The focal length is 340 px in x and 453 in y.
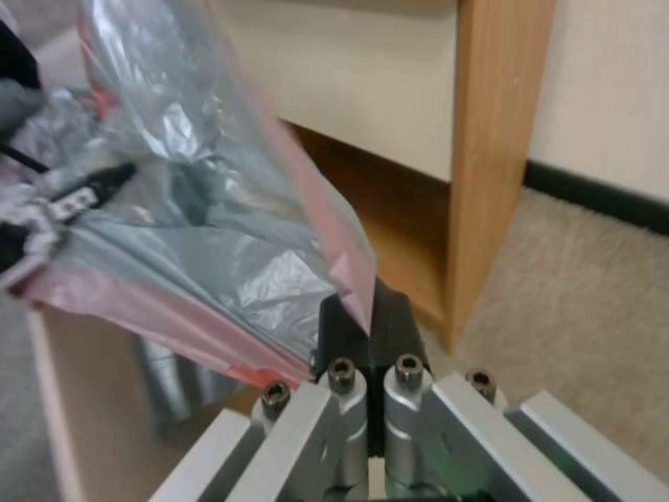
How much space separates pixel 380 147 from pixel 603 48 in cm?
41.5

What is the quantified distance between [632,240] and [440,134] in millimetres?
529

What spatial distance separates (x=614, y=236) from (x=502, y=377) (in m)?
0.326

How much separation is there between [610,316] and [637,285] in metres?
0.074

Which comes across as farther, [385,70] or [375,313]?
[385,70]

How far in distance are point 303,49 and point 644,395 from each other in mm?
625

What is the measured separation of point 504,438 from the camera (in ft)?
0.215

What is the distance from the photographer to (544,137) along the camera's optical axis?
0.674 m

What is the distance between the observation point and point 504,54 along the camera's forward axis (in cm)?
37.0

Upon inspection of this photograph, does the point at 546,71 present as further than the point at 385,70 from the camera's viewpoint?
Yes

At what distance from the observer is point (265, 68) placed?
0.483 m

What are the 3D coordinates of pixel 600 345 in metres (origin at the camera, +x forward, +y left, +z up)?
(0.554, -0.440, -0.115)

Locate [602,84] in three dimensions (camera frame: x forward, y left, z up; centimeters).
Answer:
(56.8, -45.4, 21.4)

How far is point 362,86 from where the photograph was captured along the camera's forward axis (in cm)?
39.3

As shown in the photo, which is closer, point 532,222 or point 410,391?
point 410,391

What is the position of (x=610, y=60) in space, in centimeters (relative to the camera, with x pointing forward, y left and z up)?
(54.4, -44.7, 23.4)

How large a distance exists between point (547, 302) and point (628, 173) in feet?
0.792

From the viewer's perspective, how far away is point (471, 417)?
2.78 inches

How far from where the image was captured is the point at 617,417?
50.0cm

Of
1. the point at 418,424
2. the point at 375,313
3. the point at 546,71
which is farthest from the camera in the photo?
the point at 546,71

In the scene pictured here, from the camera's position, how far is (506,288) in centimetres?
63.4

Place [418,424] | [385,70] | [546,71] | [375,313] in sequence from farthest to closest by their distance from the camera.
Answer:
[546,71] > [385,70] > [375,313] > [418,424]

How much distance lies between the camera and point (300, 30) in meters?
0.401
